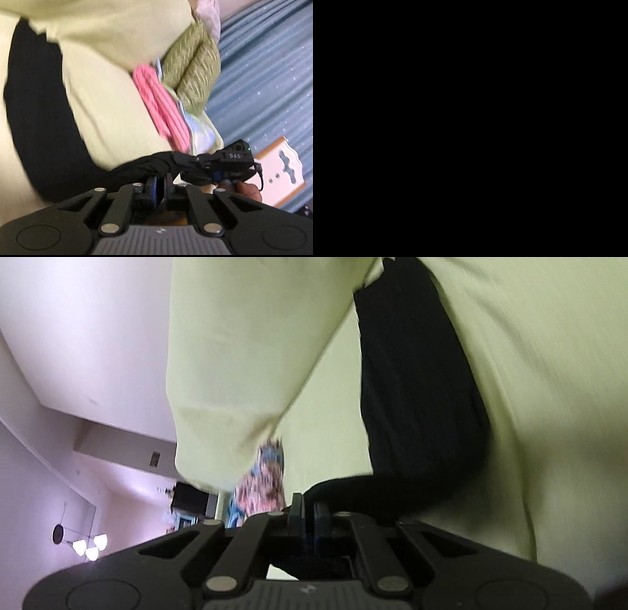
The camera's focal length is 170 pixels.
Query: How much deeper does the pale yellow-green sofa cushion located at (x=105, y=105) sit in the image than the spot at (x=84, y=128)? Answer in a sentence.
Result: Relative to the camera, the pale yellow-green sofa cushion located at (x=105, y=105) is deeper than the spot at (x=84, y=128) by 11.0 cm.
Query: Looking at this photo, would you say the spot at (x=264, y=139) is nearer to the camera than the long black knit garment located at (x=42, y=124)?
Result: no
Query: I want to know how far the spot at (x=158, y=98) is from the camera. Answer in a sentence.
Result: Looking through the camera, the spot at (x=158, y=98) is about 69.6 cm away.
